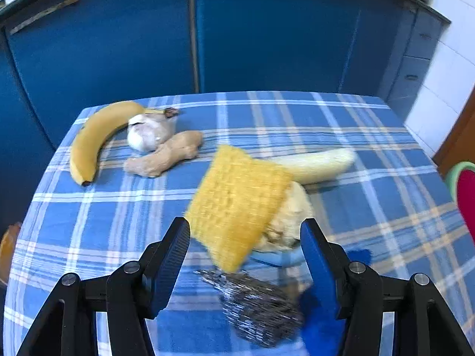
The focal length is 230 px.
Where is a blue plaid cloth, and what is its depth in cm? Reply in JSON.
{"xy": [391, 206], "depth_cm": 21.3}
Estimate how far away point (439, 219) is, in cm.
19.8
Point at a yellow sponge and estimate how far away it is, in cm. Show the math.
Pixel: (240, 193)
Edges: (210, 253), (258, 159)
Apparent size = √((258 − 210)² + (253 − 159)²) = 106 px
Physical size ≈ 7.2 cm
Distance = focal length × physical size ÷ apparent size = 230 × 7.2 ÷ 106 = 15.6 cm
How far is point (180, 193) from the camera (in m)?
0.217
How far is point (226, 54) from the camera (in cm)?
46.2
